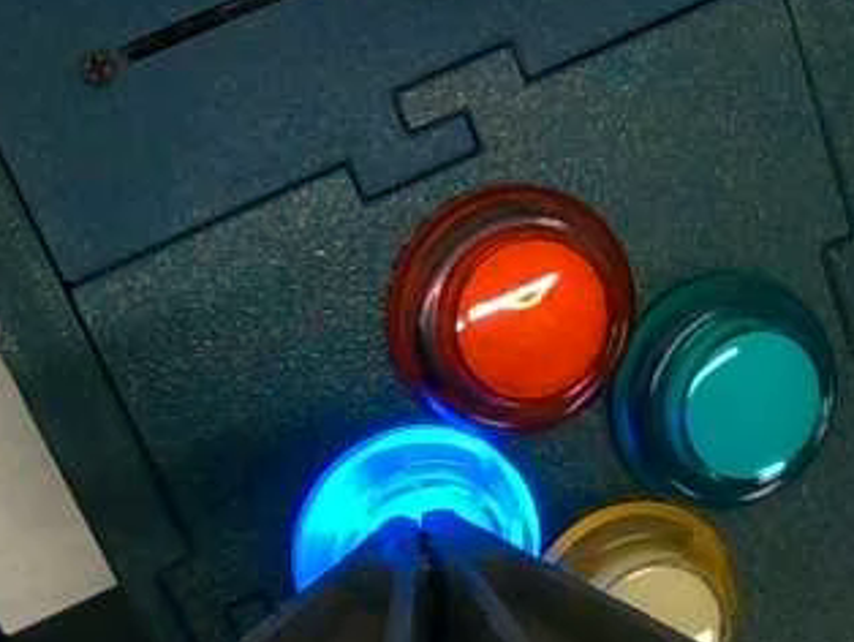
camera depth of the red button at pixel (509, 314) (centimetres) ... 14.5
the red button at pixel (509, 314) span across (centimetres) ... 3.0
